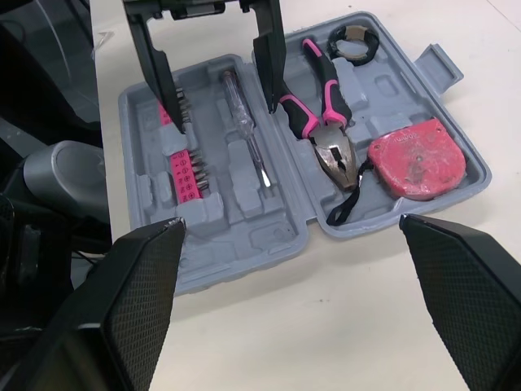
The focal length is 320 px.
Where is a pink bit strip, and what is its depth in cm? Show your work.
Pixel: (183, 164)
Edges: (173, 179), (193, 173)
Size in pixels = sqrt((193 - 173)**2 + (179 - 173)**2) = 21 px
Actual size ~ 1.7 cm
Distance = focal length * actual size / size in pixels = 320 * 1.7 / 21 = 25.9 cm
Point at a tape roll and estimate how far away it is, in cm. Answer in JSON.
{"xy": [352, 42], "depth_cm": 29.4}
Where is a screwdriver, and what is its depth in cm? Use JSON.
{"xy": [242, 122], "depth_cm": 26.1}
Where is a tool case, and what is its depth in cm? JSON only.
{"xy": [243, 245], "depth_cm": 22.5}
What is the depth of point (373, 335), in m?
0.194
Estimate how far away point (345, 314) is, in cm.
20.1
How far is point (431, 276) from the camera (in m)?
0.084
